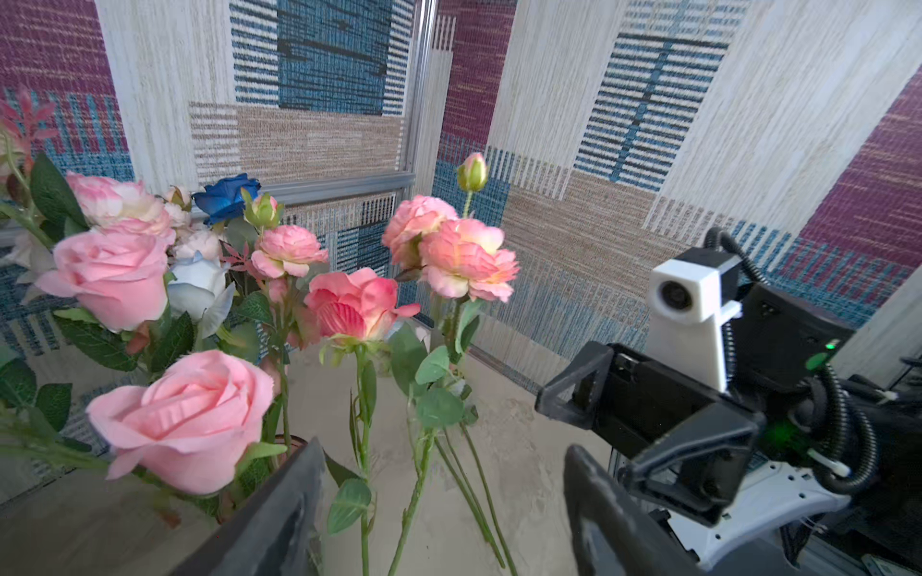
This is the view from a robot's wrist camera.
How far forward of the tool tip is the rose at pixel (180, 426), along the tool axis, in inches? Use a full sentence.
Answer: Along the gripper's pointing direction, the rose at pixel (180, 426) lies ahead of the fingertips by 1.1 in.
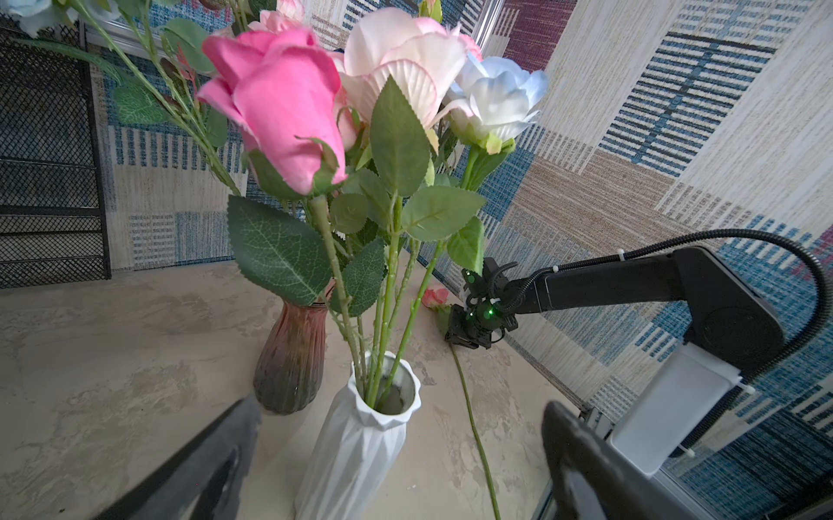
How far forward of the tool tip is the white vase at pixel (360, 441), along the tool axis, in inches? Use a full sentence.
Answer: Along the gripper's pointing direction, the white vase at pixel (360, 441) lies ahead of the fingertips by 3.8 in.
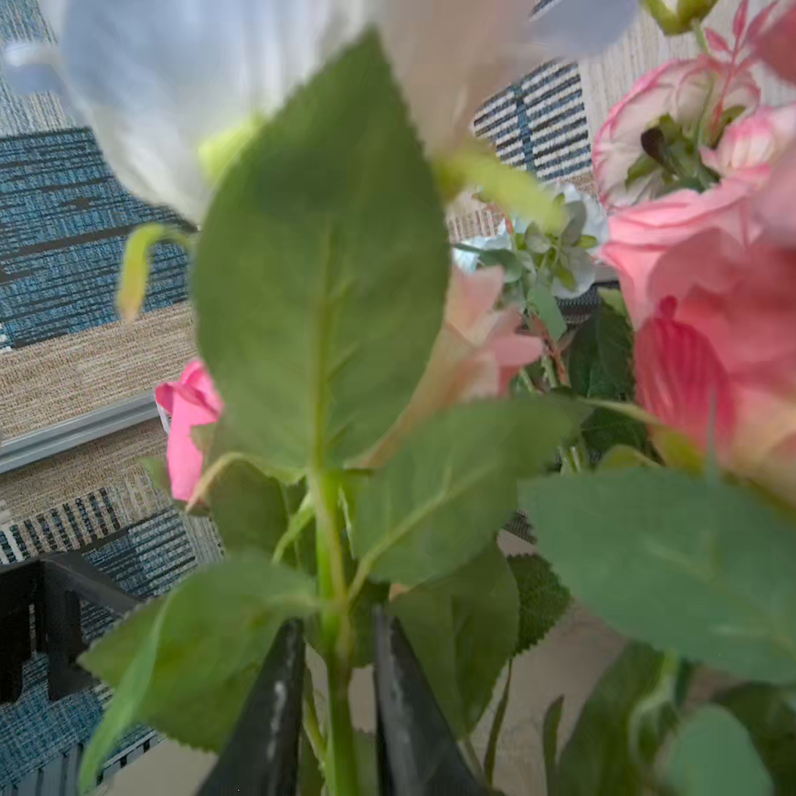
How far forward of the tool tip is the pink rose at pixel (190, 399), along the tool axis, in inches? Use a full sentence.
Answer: Along the gripper's pointing direction, the pink rose at pixel (190, 399) lies ahead of the fingertips by 3.5 in.
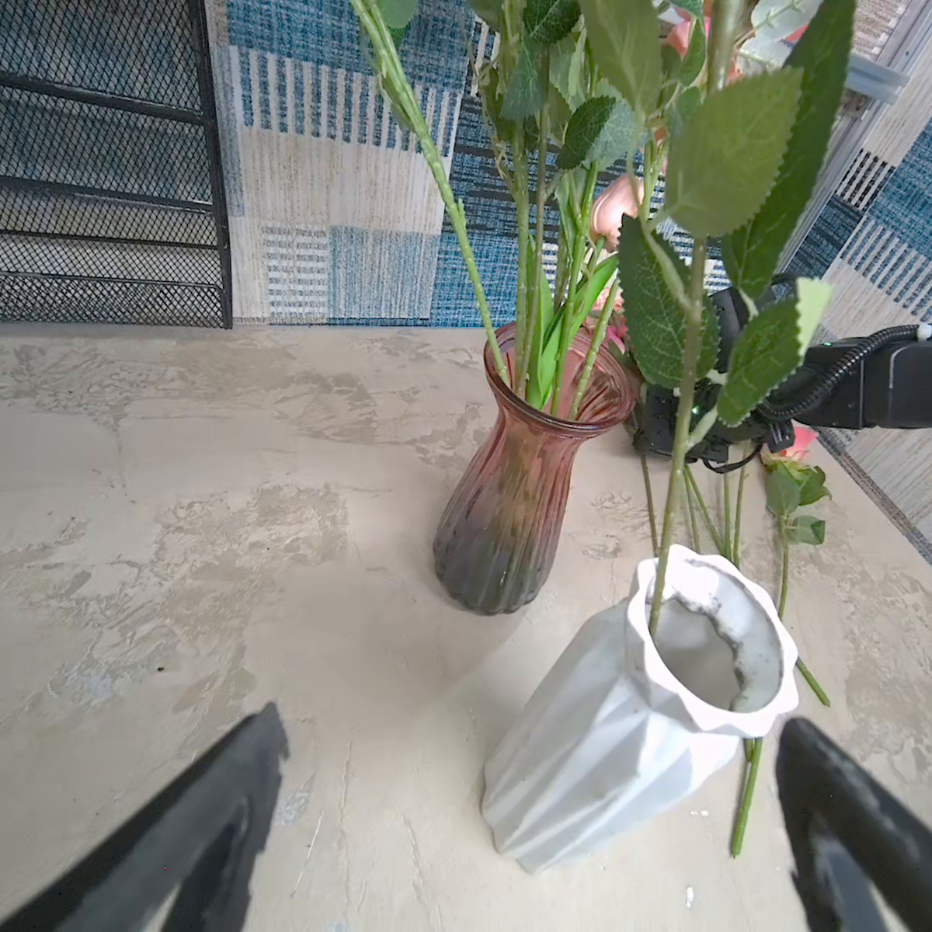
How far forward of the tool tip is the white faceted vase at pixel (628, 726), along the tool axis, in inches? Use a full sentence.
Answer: Along the gripper's pointing direction, the white faceted vase at pixel (628, 726) lies ahead of the fingertips by 3.0 in.
